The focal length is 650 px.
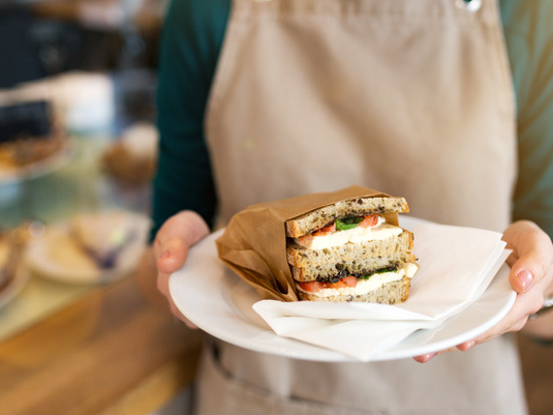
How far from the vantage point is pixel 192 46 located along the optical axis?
1110 millimetres

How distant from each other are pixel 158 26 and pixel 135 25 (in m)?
0.12

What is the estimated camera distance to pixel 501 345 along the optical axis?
114 cm

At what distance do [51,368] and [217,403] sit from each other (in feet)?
1.01

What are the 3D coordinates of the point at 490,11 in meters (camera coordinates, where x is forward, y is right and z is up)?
(1.02, 0.33, 0.30)

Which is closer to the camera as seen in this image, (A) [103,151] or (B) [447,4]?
(B) [447,4]

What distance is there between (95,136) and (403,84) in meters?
1.21

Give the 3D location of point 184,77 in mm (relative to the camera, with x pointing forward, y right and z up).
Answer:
(1134, -162, 229)

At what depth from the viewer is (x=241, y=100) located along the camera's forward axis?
1076 millimetres

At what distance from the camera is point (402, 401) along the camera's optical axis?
1.11 m

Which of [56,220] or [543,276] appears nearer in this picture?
[543,276]

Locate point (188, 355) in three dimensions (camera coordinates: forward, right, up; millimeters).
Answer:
(1278, -174, -293)

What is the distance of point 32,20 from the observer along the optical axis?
4379mm

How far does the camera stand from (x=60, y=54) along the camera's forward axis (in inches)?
92.5

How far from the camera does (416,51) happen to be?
1.03 meters

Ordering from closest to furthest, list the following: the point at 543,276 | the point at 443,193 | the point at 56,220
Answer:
the point at 543,276, the point at 443,193, the point at 56,220

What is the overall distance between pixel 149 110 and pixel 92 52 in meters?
0.73

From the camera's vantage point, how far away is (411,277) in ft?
2.91

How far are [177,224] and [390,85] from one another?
0.40m

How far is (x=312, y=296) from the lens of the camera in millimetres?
839

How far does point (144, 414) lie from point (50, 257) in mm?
487

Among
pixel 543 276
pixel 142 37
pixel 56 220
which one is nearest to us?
pixel 543 276
